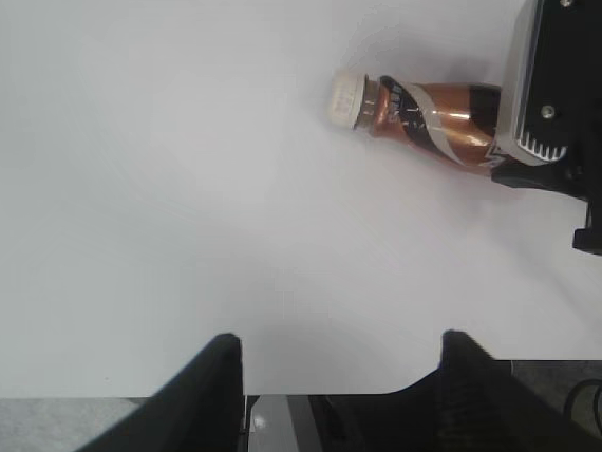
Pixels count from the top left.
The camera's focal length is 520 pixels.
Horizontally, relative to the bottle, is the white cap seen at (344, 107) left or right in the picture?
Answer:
Left
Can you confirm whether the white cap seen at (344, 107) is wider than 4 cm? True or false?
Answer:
False
